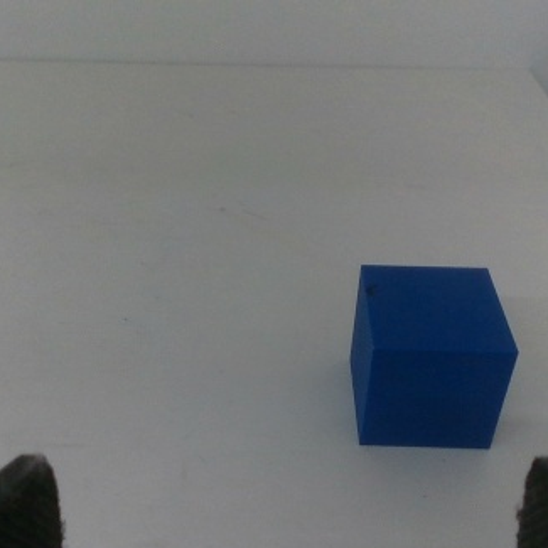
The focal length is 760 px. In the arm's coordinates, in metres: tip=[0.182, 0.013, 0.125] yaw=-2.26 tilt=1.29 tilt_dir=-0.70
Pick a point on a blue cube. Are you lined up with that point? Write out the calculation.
Blue cube: pixel (430, 358)
Where the gripper would land if it went straight down: below the image
Offset right in the image ≈ 0.058 m
Offset up in the image ≈ 0.131 m
Image right, in the arm's axes = (cos(yaw), sin(yaw)) = (cos(-2.26), sin(-2.26)) = (-0.636, -0.772)
Image up, in the arm's axes = (-sin(yaw), cos(yaw)) = (0.772, -0.636)
Move = offset right * image right + offset up * image up = 0.058 * (-0.636, -0.772) + 0.131 * (0.772, -0.636) = (0.064, -0.128) m
Goal = tip + move = (0.182, 0.013) + (0.064, -0.128) = (0.246, -0.115) m
Distance to move = sqrt(0.064^2 + (-0.128)^2) = 0.143 m
Lined up (within 0.02 m)? 0.143 >= 0.02, so no
